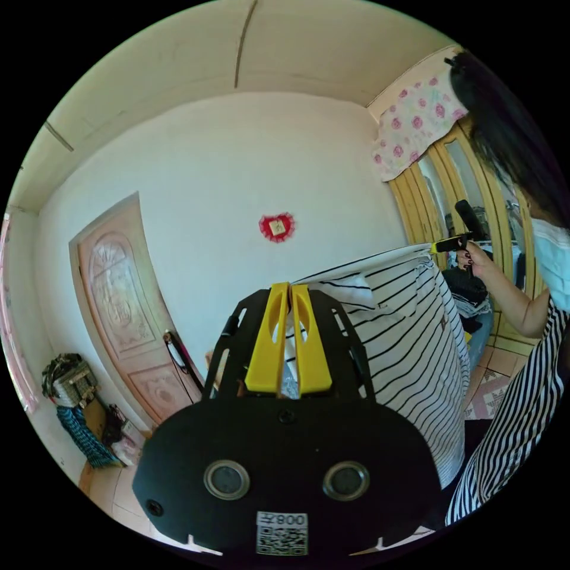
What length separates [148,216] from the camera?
1170 mm

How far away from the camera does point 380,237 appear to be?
2059 millimetres

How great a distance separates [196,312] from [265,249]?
0.91 meters

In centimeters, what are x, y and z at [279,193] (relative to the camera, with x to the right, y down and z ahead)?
(-8.5, -100.1, 152.9)

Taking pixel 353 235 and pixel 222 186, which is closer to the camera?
pixel 222 186

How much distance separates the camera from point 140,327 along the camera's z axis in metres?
1.35

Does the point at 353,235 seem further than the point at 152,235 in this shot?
Yes

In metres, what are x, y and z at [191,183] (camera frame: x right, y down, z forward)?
(-0.928, -1.046, 1.249)

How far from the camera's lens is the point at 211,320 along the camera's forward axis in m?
1.54

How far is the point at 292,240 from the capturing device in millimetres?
1658

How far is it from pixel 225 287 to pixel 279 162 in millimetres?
1414

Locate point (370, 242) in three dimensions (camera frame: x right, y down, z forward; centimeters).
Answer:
(109.6, -65.4, 200.9)

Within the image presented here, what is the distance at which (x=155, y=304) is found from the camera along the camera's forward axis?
1.37m

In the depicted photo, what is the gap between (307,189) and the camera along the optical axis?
1.61m

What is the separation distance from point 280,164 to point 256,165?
0.26 m

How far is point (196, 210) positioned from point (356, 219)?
5.922 ft

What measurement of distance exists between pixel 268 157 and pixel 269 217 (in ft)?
2.29

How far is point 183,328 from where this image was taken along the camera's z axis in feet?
4.79

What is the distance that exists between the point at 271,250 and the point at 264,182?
714 mm

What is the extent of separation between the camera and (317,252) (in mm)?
1767
